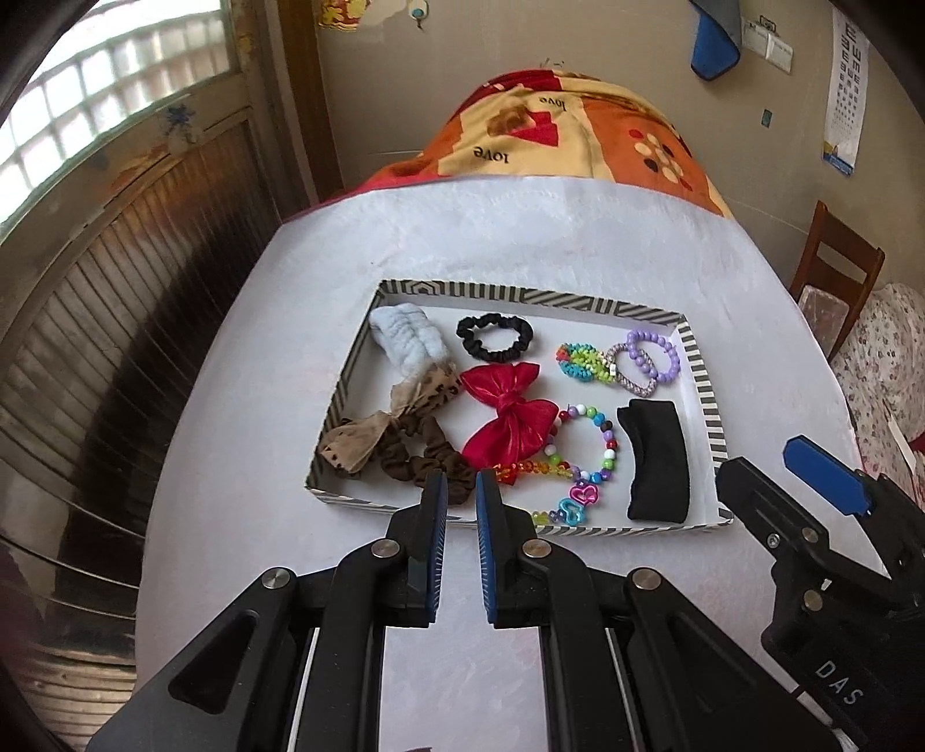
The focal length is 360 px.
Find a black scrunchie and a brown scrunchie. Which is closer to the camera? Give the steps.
Black scrunchie: at (473, 346), depth ≈ 33.3 cm
Brown scrunchie: at (399, 465), depth ≈ 25.5 cm
Compare the depths: 25.5 < 33.3
Closer: brown scrunchie
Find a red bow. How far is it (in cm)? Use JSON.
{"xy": [518, 432], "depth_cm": 27.0}
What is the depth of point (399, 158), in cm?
70.0
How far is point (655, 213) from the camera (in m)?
0.414
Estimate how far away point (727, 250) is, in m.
0.414
